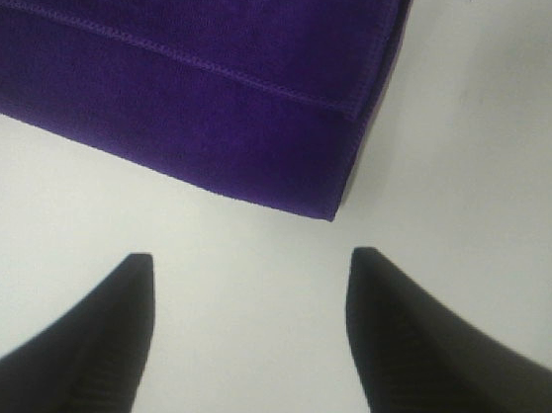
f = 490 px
Q: how much further forward from fingertips to the towel @ [220, 62]
A: 11.5 cm
Q: Sideways distance, fingertips to the towel @ [220, 62]?
A: left: 1.0 cm
